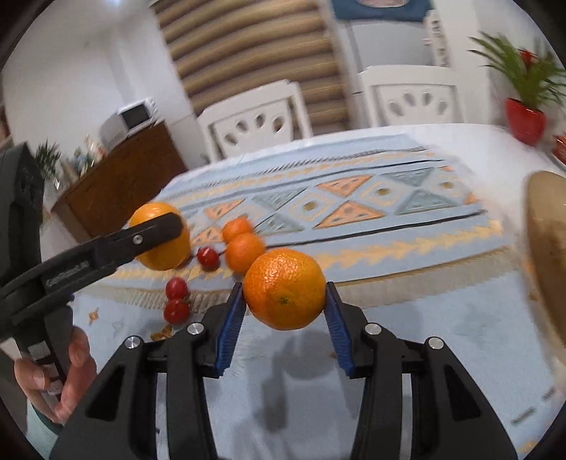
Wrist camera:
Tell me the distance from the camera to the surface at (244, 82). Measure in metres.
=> about 1.428 m
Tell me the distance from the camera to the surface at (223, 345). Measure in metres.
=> about 0.071 m
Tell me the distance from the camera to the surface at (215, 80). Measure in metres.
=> about 1.411 m
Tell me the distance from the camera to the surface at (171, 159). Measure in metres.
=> about 1.611 m
